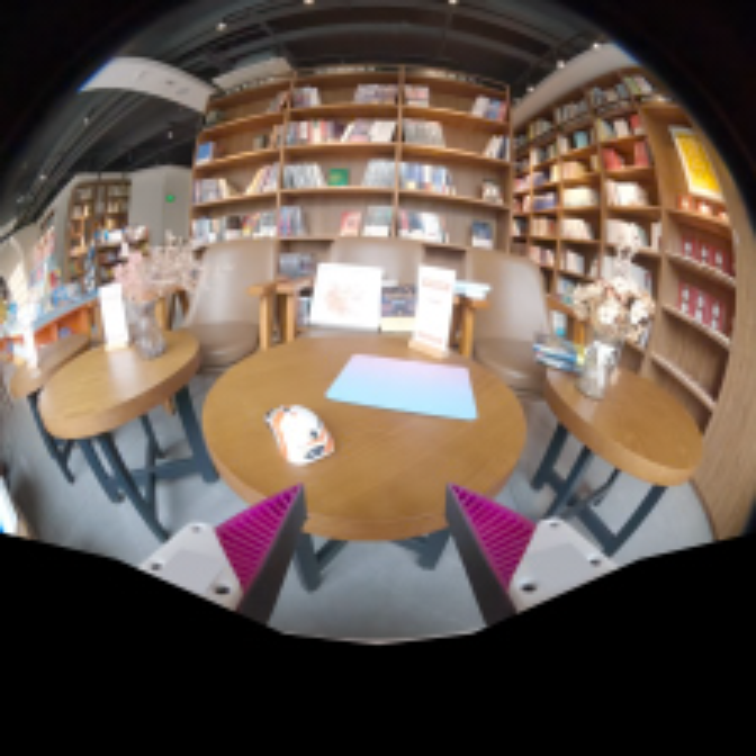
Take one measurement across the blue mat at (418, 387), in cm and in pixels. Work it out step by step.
Real size ~ 25.6 cm
Endpoints: (340, 377), (470, 394)
Apparent size = sqrt((470 - 340)**2 + (394 - 377)**2) = 131 px
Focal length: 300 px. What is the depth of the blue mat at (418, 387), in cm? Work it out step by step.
Distance from the camera = focal length * real size / apparent size = 300 * 25.6 / 131 = 58.6 cm
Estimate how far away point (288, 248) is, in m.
2.177
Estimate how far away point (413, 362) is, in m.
0.668
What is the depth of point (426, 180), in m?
1.732
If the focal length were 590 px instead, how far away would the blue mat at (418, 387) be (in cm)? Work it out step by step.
Distance from the camera = focal length * real size / apparent size = 590 * 25.6 / 131 = 115.3 cm
